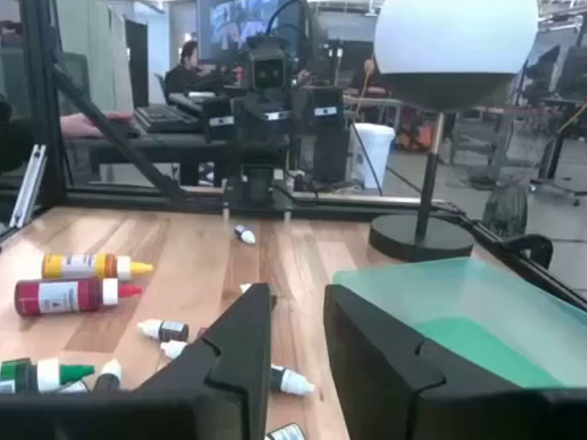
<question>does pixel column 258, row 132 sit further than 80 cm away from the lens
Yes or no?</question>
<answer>No.</answer>
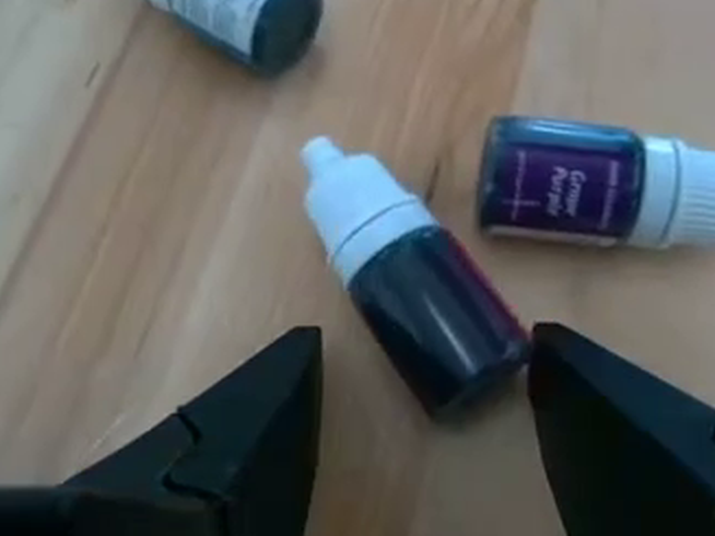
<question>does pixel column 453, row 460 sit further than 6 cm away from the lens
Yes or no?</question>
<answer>Yes.</answer>
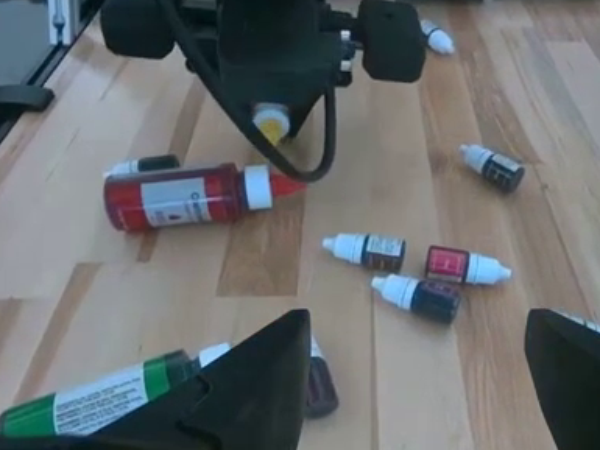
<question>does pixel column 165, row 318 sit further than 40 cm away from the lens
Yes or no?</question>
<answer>No.</answer>
